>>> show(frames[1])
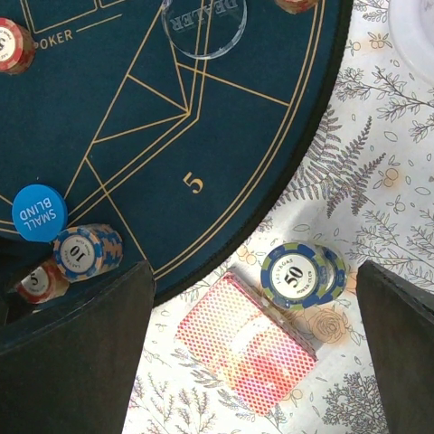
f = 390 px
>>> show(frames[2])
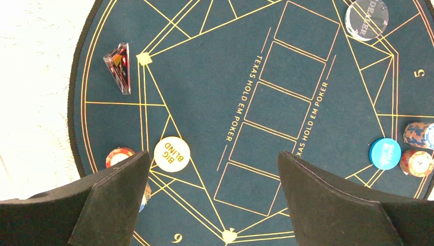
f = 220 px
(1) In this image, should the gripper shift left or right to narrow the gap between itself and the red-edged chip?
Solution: left
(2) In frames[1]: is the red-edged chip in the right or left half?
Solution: left
